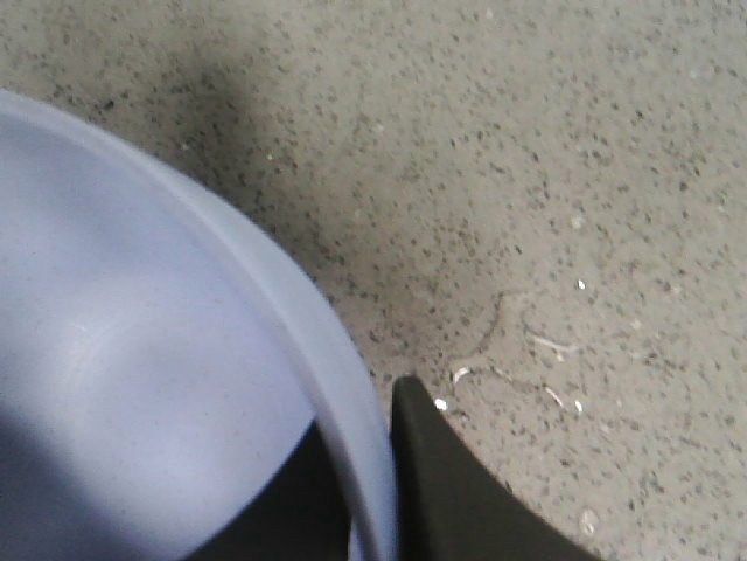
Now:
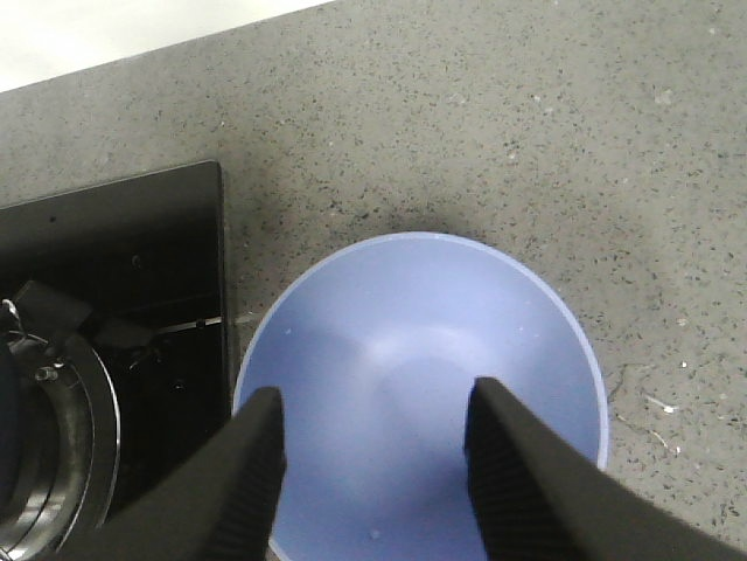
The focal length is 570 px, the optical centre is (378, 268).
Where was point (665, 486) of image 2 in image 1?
[563, 463]
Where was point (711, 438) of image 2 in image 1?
[623, 387]
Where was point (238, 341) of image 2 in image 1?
out of view
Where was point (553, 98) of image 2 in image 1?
out of view
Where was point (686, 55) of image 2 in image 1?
out of view
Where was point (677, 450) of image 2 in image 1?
[577, 408]
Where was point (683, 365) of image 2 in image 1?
[580, 285]
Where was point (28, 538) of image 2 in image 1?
out of view
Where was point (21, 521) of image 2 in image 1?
out of view
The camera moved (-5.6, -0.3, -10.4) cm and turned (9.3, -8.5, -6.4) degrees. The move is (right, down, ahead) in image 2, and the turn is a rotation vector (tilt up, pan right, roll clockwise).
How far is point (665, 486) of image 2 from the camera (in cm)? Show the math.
Match in image 1: (563, 463)
Lens distortion: small
With the camera's turn undone = (563, 463) rotated by (-9.3, 8.5, 6.4) degrees = (649, 618)
Parallax in y = 618 - 486 = 132 px
Pixels from centre = 618 - 268 = 350 px
Depth = (focal length × move down - pixels from centre × move ahead) / parallax = (570 × (-0.3) - 350 × (-10.4)) / 132 = (-171 - (-3640)) / 132 = 3469 / 132 = 26.3 cm
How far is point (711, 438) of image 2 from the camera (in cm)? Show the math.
Match in image 1: (623, 387)
Lens distortion: small
With the camera's turn undone = (623, 387) rotated by (-9.3, 8.5, 6.4) degrees = (725, 538)
Parallax in y = 538 - 438 = 100 px
Pixels from centre = 538 - 268 = 270 px
Depth = (focal length × move down - pixels from centre × move ahead) / parallax = (570 × (-0.3) - 270 × (-10.4)) / 100 = (-171 - (-2808)) / 100 = 2637 / 100 = 26.4 cm
